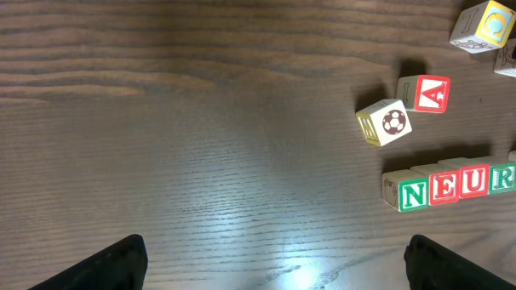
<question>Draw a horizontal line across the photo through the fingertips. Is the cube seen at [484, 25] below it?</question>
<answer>No</answer>
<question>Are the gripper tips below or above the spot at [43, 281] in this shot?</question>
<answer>Above</answer>
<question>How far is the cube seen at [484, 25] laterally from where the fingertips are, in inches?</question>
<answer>Right: 6.9in</answer>
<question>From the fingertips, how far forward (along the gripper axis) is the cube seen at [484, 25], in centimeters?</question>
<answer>18.0cm</answer>
